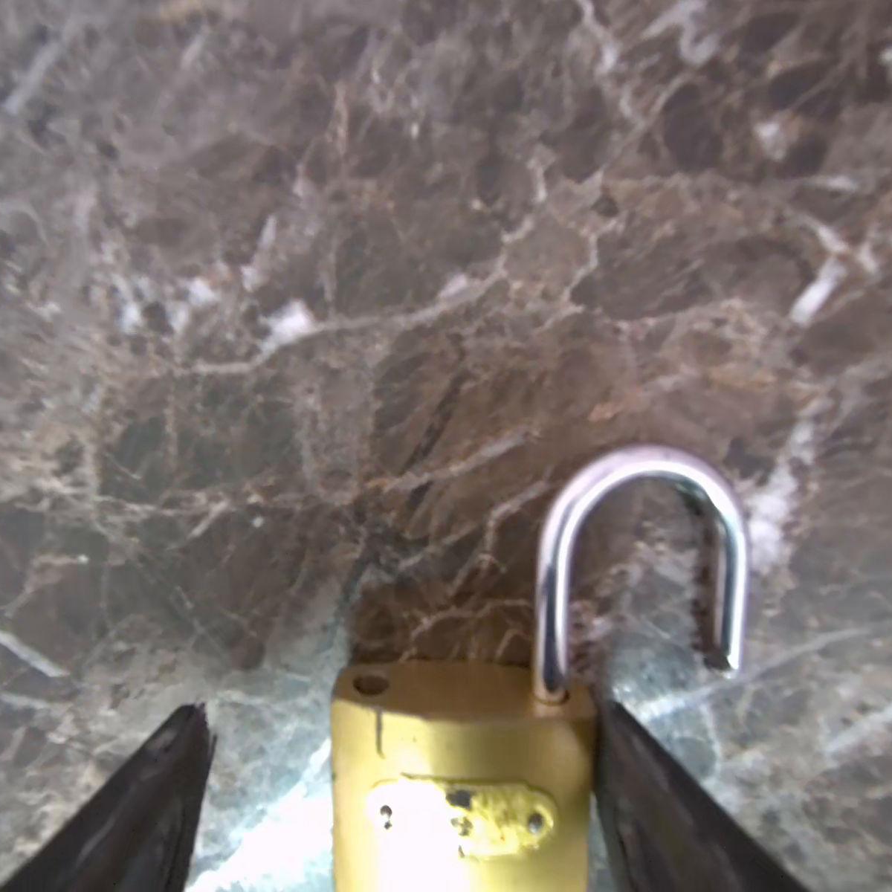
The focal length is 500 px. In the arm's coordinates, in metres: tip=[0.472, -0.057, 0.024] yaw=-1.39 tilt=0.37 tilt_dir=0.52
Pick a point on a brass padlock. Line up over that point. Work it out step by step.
Brass padlock: at (456, 771)
Where the gripper would land: (389, 733)
Error right in the image ≈ 0.013 m
Error up in the image ≈ 0.003 m
Image right, in the arm's axes = (cos(yaw), sin(yaw)) = (cos(-1.39), sin(-1.39)) = (0.180, -0.984)
Image up, in the arm's axes = (-sin(yaw), cos(yaw)) = (0.984, 0.180)
Move = error right × image right + error up × image up = 0.013 × (0.180, -0.984) + 0.003 × (0.984, 0.180) = (0.005, -0.012) m
Goal = tip + move = (0.472, -0.057) + (0.005, -0.012) = (0.477, -0.069) m
Distance to move = √(0.005² + (-0.012)²) = 0.013 m
Lined up before the move (within 0.02 m)? 0.013 < 0.02, so yes
